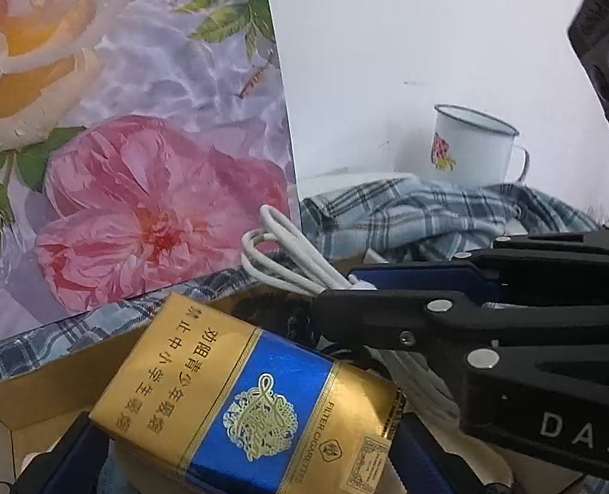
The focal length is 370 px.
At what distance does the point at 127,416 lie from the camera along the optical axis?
84mm

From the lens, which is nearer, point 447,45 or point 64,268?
point 64,268

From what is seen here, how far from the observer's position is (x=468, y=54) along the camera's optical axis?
467 mm

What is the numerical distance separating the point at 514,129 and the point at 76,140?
1.463ft

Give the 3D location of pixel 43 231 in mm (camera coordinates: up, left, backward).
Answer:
(17, 161, -188)

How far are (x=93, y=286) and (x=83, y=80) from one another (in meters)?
0.136

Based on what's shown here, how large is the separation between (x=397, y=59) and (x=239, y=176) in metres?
0.297

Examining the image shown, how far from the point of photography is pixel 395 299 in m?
0.106

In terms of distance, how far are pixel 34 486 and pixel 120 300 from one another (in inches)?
7.22

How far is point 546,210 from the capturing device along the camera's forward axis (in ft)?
1.146

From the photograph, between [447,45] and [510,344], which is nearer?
[510,344]

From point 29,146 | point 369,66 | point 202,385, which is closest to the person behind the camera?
point 202,385

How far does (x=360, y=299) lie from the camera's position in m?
0.115

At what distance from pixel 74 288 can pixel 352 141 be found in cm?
34.5

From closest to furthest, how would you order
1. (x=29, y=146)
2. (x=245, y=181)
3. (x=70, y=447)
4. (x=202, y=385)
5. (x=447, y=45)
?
(x=70, y=447) < (x=202, y=385) < (x=29, y=146) < (x=245, y=181) < (x=447, y=45)

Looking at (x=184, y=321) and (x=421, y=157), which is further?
(x=421, y=157)

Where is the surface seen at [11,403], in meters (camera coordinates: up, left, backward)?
(-0.071, 0.141, -0.123)

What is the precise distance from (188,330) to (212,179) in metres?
0.153

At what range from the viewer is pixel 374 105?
0.424m

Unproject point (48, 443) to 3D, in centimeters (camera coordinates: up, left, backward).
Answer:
(-9.4, 12.6, -13.0)

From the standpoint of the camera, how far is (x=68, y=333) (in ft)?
0.630

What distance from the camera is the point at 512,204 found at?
1.206 ft

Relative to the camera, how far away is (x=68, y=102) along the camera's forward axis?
0.178m
